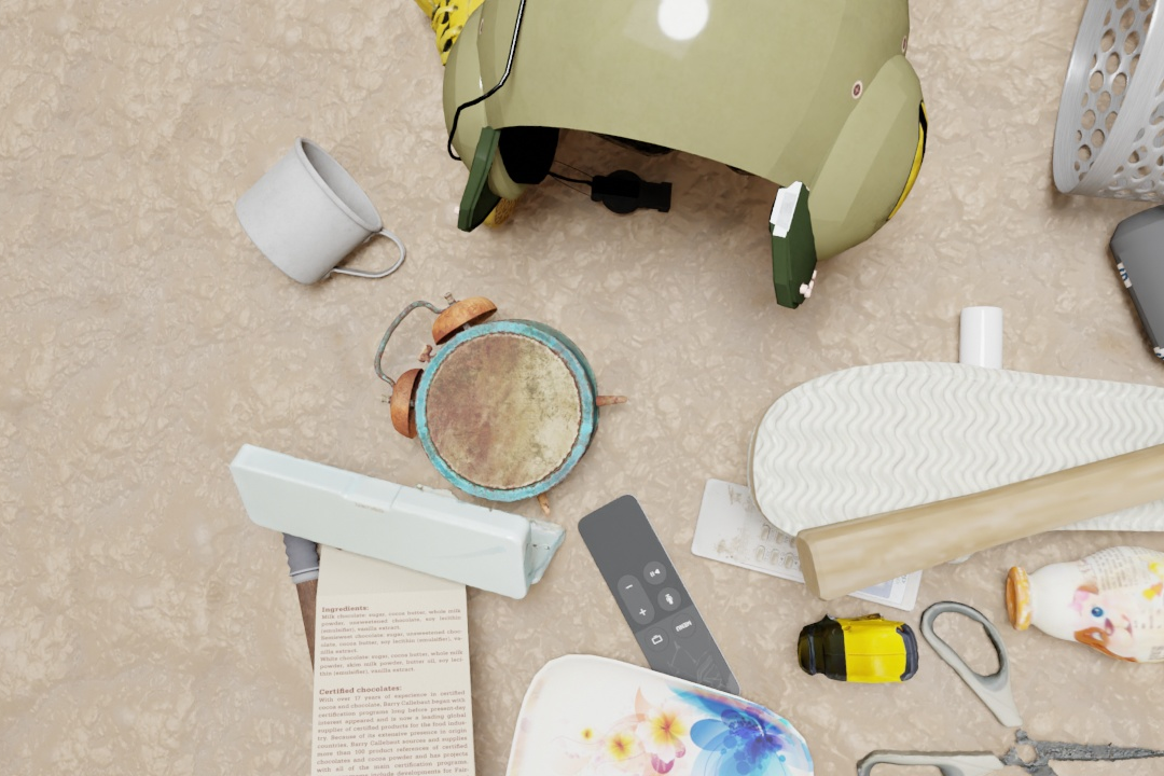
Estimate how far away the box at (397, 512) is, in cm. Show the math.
Opposite edges: (230, 472), (549, 563)
Real size ~ 21.6 cm
Apparent size = sqrt((549 - 230)**2 + (563 - 472)**2) = 332 px
Focal length ~ 990 px
Distance = focal length * real size / apparent size = 990 * 21.6 / 332 = 64.4 cm
